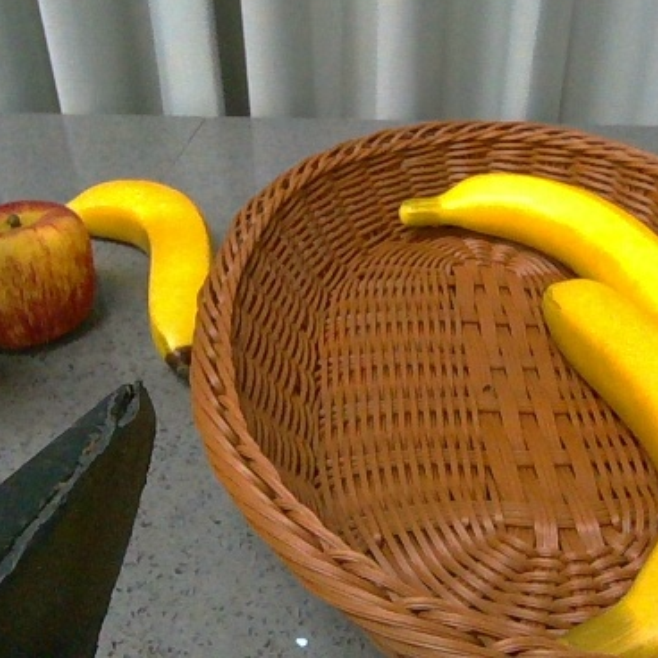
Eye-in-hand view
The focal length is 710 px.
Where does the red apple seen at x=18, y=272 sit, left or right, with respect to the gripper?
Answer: left
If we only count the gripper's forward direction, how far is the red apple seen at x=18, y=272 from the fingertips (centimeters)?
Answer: 20.2 cm
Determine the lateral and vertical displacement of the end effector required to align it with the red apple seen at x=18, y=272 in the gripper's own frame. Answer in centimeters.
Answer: left by 17.0 cm and down by 11.0 cm
